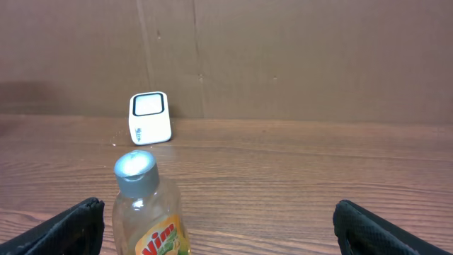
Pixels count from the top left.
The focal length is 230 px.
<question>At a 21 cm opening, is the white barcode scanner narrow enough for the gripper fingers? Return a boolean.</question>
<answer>true</answer>
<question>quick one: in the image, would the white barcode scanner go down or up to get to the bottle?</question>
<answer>down</answer>
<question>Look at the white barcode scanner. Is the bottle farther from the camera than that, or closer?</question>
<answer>closer</answer>
